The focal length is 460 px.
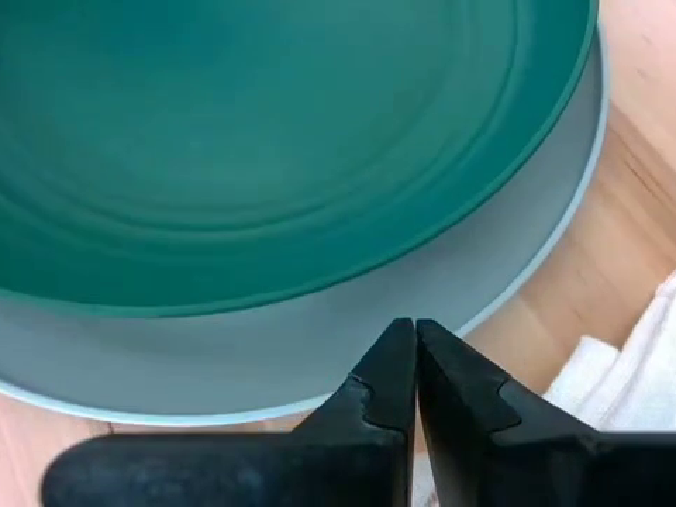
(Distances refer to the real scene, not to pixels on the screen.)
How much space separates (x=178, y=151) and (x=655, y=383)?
166 millimetres

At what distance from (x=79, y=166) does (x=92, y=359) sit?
66 millimetres

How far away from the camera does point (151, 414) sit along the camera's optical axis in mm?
127

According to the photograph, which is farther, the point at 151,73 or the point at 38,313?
the point at 151,73

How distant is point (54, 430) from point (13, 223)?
0.064 meters

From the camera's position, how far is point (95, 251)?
5.68 inches

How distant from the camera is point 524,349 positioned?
0.457ft

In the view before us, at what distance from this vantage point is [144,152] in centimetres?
16.1

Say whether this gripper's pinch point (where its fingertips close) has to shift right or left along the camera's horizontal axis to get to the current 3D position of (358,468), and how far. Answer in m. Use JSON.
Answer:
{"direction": "left", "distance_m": 0.017}

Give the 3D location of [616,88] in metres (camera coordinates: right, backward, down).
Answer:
(0.109, -0.170, -0.065)

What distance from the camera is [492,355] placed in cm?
13.9

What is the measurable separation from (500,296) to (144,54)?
154mm

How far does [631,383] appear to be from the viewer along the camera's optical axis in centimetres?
12.1

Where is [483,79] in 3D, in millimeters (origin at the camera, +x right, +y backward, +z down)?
(53, -161, -63)

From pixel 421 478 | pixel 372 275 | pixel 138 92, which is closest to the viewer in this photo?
pixel 421 478

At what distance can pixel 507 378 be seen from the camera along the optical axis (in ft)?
0.236

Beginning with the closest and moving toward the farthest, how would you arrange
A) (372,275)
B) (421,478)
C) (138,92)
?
(421,478)
(372,275)
(138,92)

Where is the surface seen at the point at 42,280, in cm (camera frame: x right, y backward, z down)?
(-8.0, -13.0, 0.8)

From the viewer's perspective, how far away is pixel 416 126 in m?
0.159

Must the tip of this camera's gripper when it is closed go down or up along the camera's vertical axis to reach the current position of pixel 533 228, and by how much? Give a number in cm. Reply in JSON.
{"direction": "up", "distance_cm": 2.8}

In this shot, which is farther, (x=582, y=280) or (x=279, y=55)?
(x=279, y=55)

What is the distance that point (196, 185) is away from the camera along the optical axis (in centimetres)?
15.6

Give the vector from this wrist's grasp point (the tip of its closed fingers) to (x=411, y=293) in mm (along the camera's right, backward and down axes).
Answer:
(4, -30, -8)

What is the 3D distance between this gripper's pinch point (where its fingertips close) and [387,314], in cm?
2.8

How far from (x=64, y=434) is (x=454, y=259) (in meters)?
0.126

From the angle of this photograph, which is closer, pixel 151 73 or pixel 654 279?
pixel 654 279

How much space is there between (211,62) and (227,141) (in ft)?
0.113
